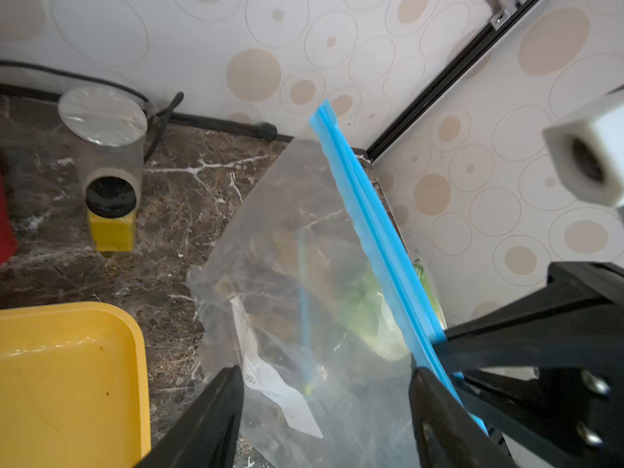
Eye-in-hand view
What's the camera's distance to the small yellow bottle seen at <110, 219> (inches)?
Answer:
approx. 11.6 inches
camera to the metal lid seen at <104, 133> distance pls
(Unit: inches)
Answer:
approx. 10.3 inches
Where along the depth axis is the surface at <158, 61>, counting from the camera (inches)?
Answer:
approx. 17.3 inches
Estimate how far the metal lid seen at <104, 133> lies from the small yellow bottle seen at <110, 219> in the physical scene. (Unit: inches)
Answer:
approx. 3.3 inches
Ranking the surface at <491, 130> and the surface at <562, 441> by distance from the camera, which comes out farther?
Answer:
the surface at <491, 130>
